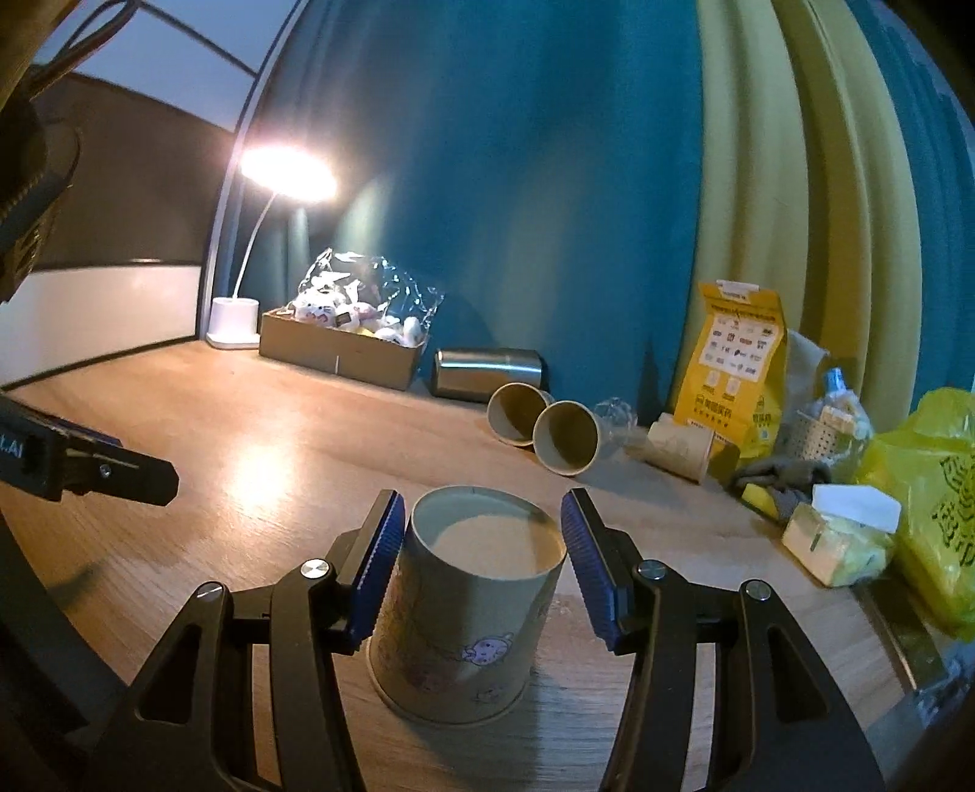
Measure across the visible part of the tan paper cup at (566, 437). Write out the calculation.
Actual size ~ 7.4 cm
Opposite edges: (538, 418), (597, 458)
Apparent size = sqrt((597 - 538)**2 + (458 - 418)**2) = 71 px
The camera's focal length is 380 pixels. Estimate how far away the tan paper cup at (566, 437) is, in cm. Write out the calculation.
Depth = focal length * actual size / apparent size = 380 * 7.4 / 71 = 39.6 cm
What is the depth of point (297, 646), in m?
0.050
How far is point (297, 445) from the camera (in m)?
0.303
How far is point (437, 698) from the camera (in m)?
0.106
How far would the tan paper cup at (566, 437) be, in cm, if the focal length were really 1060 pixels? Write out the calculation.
Depth = focal length * actual size / apparent size = 1060 * 7.4 / 71 = 110.5 cm
